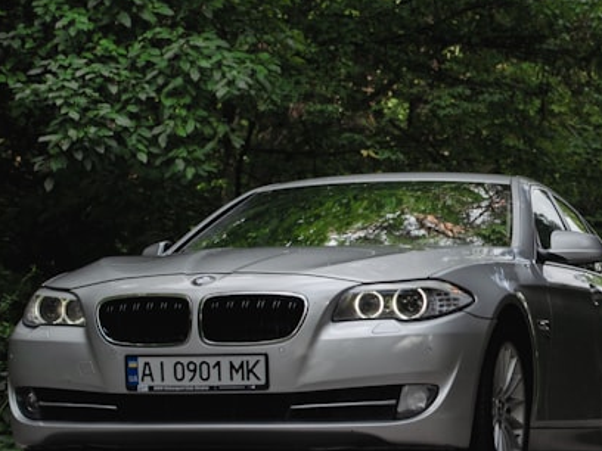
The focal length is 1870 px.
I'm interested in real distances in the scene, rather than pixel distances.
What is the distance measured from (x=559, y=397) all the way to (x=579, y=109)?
10.2 meters

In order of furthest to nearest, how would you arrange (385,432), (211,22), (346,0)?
1. (346,0)
2. (211,22)
3. (385,432)

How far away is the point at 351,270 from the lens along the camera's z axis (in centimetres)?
869

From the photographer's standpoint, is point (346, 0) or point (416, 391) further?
point (346, 0)

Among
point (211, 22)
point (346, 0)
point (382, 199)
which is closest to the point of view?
point (382, 199)

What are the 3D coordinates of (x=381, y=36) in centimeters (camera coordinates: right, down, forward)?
(80, -188, 1858)

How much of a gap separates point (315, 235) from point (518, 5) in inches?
365

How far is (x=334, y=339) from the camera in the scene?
8.49 meters

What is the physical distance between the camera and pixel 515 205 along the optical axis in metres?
9.83

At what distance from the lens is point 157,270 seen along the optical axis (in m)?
9.07

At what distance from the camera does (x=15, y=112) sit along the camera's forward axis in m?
14.6

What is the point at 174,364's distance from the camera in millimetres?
8698

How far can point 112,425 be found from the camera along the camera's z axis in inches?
348

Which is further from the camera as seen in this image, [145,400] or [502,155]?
[502,155]

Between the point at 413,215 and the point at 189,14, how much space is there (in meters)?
5.53

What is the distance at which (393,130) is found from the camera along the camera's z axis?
1862cm

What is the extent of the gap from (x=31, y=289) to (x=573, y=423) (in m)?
7.53

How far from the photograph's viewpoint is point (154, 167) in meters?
14.1

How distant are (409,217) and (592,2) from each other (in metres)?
9.33

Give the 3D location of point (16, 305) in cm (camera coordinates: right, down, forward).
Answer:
(-242, 69, 1622)

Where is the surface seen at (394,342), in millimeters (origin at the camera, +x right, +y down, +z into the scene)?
(422, 530, 8432)

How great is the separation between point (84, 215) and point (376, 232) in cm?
703

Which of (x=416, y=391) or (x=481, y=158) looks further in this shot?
(x=481, y=158)
